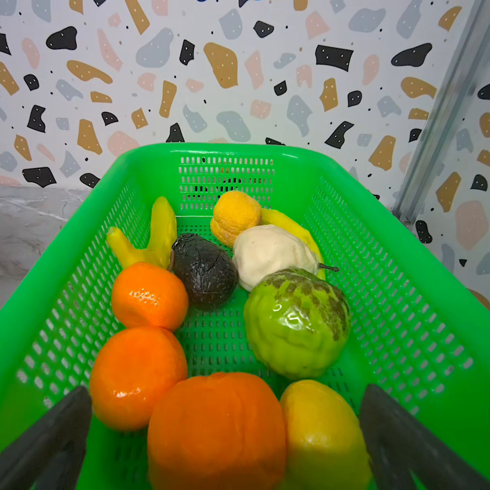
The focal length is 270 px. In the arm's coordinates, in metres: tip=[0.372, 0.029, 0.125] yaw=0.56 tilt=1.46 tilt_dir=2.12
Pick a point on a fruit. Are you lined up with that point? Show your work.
Fruit: pixel (296, 323)
Where the gripper would land, going straight down: (218, 460)
Offset right in the image ≈ 0.049 m
Offset up in the image ≈ 0.069 m
Image right, in the arm's axes = (cos(yaw), sin(yaw)) = (cos(0.56), sin(0.56)) = (0.847, 0.531)
Image up, in the arm's axes = (-sin(yaw), cos(yaw)) = (-0.531, 0.847)
Move = offset right * image right + offset up * image up = 0.049 * (0.847, 0.531) + 0.069 * (-0.531, 0.847) = (0.005, 0.084) m
New position = tip + move = (0.372, 0.029) + (0.005, 0.084) = (0.377, 0.113) m
Length of the move = sqrt(0.005^2 + 0.084^2) = 0.084 m
Lined up (within 0.02 m)? 0.084 >= 0.02, so no
